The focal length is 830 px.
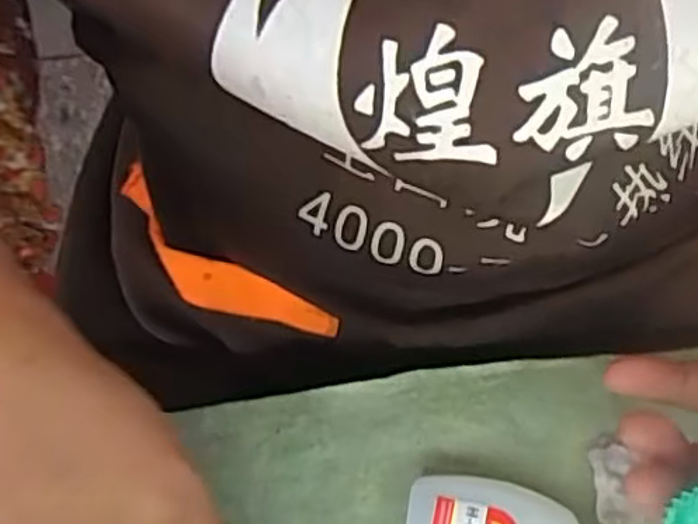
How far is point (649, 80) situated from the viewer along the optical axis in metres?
0.222

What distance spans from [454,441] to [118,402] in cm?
12.4

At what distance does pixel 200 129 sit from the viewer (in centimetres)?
34.4

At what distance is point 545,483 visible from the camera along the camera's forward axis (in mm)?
296

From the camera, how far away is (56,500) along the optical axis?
22.4 cm

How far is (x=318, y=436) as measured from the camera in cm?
31.8

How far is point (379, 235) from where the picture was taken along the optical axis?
0.315 m

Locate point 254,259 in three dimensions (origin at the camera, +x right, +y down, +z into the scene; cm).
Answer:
(-3.8, 0.1, 37.7)

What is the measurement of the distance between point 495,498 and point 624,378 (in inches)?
2.40

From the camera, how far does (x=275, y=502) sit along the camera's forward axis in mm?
308

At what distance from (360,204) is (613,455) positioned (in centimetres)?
13.2

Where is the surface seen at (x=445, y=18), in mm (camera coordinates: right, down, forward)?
(27, -61, 224)

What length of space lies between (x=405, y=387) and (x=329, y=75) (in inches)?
5.24

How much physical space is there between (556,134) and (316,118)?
65 millimetres

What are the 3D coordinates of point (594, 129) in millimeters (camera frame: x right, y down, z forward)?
(68, -36, 227)

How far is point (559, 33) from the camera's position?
22.3 cm

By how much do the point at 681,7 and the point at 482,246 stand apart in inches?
4.22

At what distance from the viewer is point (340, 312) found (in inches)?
14.96
